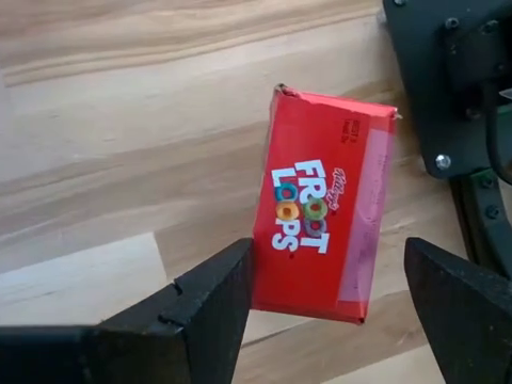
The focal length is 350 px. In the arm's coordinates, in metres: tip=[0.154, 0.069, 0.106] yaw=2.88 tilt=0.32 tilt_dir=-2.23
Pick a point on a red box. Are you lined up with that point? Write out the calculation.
Red box: at (321, 202)
Where the gripper would land: (335, 251)
Gap right in the image ≈ -0.004 m
Gap up in the image ≈ 0.015 m
Image right, in the arm's axes = (cos(yaw), sin(yaw)) = (cos(2.88), sin(2.88)) = (-0.966, 0.259)
Image up, in the arm's axes = (-sin(yaw), cos(yaw)) = (-0.259, -0.966)
Move = gap right × image right + gap up × image up = -0.004 × (-0.966, 0.259) + 0.015 × (-0.259, -0.966) = (0.000, -0.016) m
Goal = tip + move = (0.154, 0.069) + (0.000, -0.016) = (0.154, 0.053) m
Distance to move = √(0.000² + (-0.016)²) = 0.016 m
Lined up (within 0.02 m)? 0.016 < 0.02, so yes
